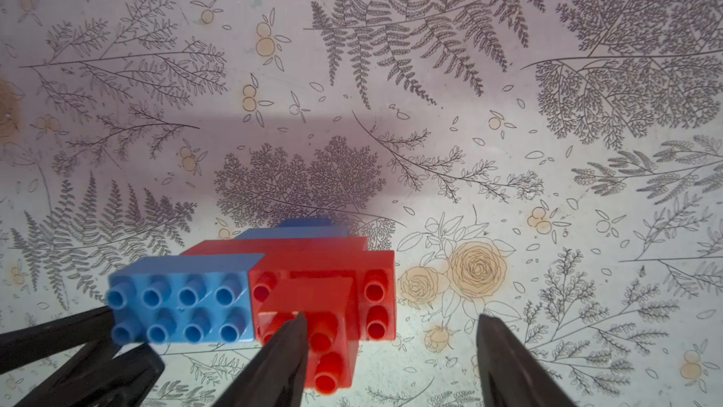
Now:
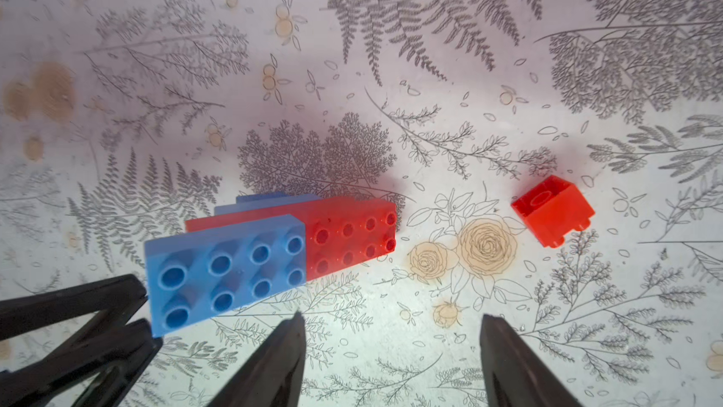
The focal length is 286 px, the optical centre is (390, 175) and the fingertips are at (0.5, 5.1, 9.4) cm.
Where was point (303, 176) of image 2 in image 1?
[287, 201]
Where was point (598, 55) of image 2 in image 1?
[581, 83]
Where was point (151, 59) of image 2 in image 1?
[114, 76]
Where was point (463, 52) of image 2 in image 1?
[452, 77]
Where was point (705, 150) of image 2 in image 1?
[677, 174]
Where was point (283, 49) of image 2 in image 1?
[265, 69]
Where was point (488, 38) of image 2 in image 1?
[477, 64]
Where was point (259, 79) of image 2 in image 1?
[238, 100]
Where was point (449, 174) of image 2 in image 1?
[439, 198]
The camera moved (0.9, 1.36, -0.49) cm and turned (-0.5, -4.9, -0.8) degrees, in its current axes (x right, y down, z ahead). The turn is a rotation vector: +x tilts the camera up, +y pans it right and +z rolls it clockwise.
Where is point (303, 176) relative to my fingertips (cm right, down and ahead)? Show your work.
Match in image 1: (287, 201)
Lens distortion: small, but non-square pixels can throw off triangulation
Depth ≈ 20.8 cm
Right of the camera = (x − centre x) × depth / focal length = (303 − 390) × 20.8 / 286 = -6.3 cm
Down from the camera = (y − centre y) × depth / focal length = (176 − 175) × 20.8 / 286 = 0.1 cm
Offset = (right, down, depth) − fingertips = (-6.3, 0.1, 20.8) − (0.5, 5.1, 9.4) = (-6.8, -5.0, 11.4) cm
Is that point where the fingertips would close? no
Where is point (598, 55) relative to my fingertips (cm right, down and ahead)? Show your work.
Match in image 1: (581, 83)
Lens distortion: small
With the camera's turn undone = (581, 83) rotated by (0.5, 4.9, 0.8) degrees = (621, 77)
Disparity in x = 621 − 598 = 23 px
Pixels from centre = 621 − 390 = 231 px
Depth = (focal length × move right − pixels from centre × move ahead) / disparity = (286 × 0.9 − 231 × (-0.49)) / 23 = (257.4 − (-113.19)) / 23 = 370.59 / 23 = 16.1 cm
Right of the camera ≈ 11.8 cm
Down from the camera ≈ -6.3 cm
Offset = (right, down, depth) − fingertips = (11.8, -6.3, 16.1) − (0.5, 5.1, 9.4) = (11.3, -11.4, 6.7) cm
Is that point where the fingertips would close? no
